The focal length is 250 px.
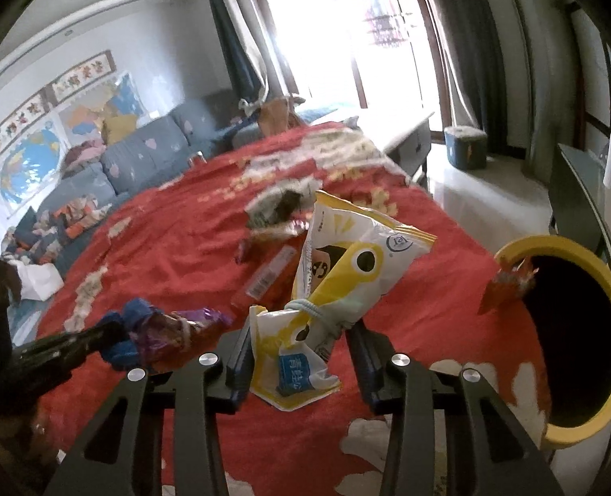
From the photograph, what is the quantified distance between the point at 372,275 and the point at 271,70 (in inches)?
112.18

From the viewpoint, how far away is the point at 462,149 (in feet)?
4.15

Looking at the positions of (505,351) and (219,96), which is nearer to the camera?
(505,351)

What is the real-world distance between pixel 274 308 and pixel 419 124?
1.24m

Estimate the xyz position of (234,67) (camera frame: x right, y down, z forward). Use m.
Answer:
(-0.757, -1.960, 2.062)

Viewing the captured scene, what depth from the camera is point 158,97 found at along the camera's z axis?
2196 mm

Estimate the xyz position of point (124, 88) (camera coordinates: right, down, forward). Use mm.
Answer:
(-2094, -1862, 1816)

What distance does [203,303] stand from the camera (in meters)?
0.22

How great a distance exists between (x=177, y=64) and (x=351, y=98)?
2266 millimetres

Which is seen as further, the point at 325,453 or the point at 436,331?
the point at 436,331

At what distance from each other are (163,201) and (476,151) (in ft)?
5.58

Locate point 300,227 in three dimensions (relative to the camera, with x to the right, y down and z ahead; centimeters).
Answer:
(-0.4, -1.8, 21.7)

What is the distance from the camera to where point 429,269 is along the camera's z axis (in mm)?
174

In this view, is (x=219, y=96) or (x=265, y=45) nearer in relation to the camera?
(x=265, y=45)

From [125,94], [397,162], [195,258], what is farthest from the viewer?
[125,94]

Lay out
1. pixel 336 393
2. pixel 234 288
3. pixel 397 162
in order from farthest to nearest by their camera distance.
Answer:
pixel 397 162
pixel 234 288
pixel 336 393

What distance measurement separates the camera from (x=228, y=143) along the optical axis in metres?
2.00

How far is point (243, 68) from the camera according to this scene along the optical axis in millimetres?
2027

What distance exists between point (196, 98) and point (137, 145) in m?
0.95

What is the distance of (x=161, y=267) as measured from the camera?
29.0 centimetres

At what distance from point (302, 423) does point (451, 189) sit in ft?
4.85

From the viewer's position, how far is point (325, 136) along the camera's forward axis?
20.32 inches

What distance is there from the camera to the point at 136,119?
6.689 feet
